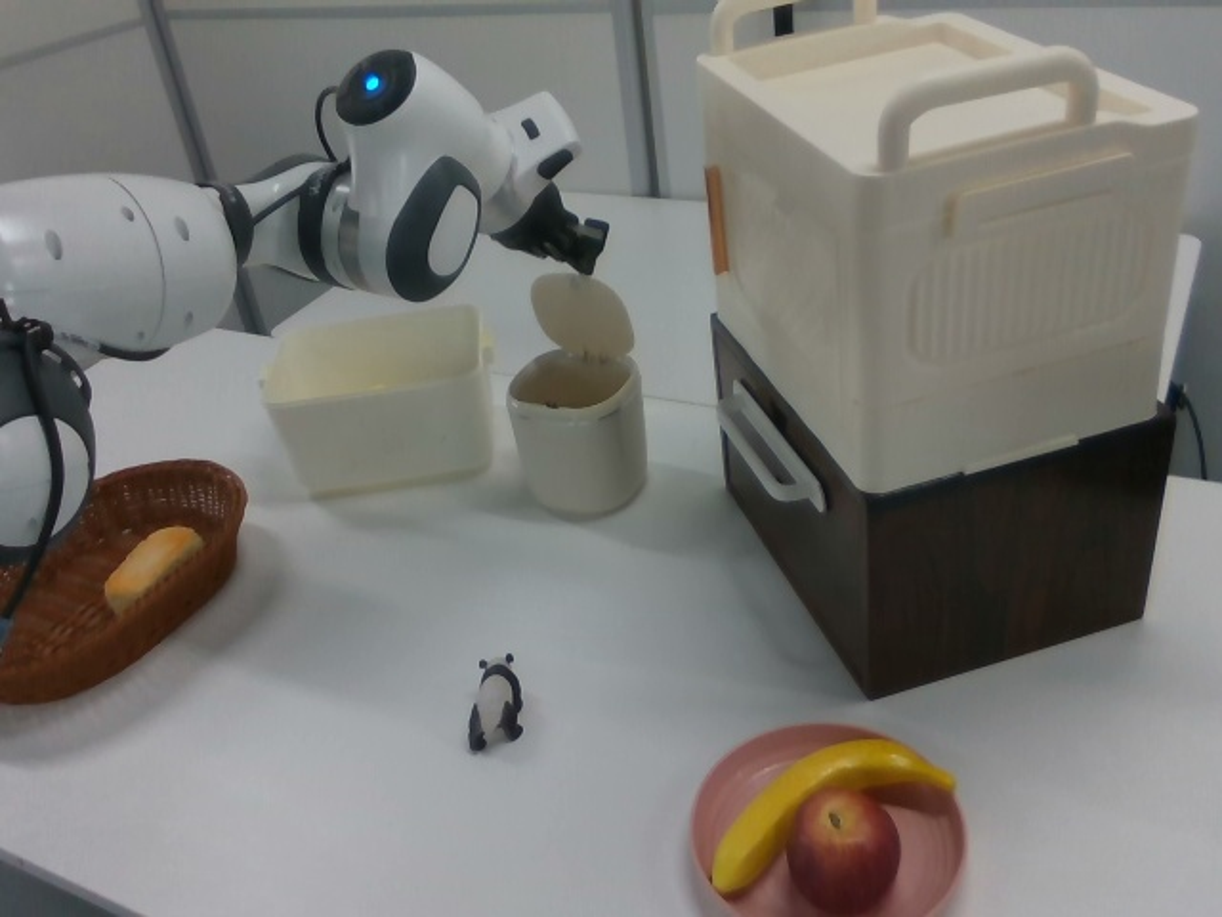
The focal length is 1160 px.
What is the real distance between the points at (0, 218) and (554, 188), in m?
0.52
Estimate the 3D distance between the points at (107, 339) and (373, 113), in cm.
27.9
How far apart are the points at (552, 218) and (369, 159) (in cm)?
21.7
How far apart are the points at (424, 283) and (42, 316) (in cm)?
31.9
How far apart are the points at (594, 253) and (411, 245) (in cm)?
25.9
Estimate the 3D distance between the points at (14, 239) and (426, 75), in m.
0.34
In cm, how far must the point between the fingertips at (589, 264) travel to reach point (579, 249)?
5.5
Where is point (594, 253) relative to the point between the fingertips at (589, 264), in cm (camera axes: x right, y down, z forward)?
0.7, 0.4, -8.5
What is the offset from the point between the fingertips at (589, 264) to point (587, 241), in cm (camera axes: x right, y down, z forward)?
0.0, -0.5, -9.7
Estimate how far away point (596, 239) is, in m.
1.06
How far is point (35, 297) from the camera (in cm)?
61.9
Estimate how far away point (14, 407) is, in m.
0.57
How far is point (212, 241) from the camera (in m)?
0.70
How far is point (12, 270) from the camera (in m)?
0.61
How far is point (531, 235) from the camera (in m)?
1.03
